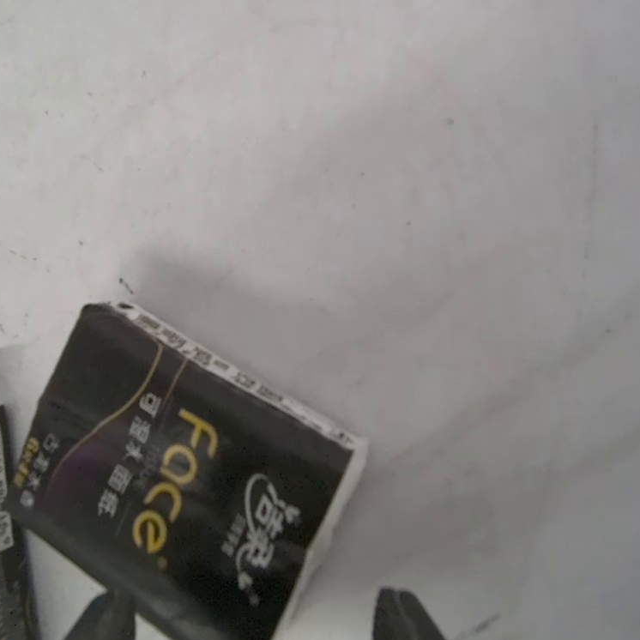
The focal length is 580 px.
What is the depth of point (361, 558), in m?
0.118
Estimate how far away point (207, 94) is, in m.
0.131
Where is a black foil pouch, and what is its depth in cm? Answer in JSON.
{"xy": [181, 479], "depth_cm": 10.7}
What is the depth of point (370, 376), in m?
0.119
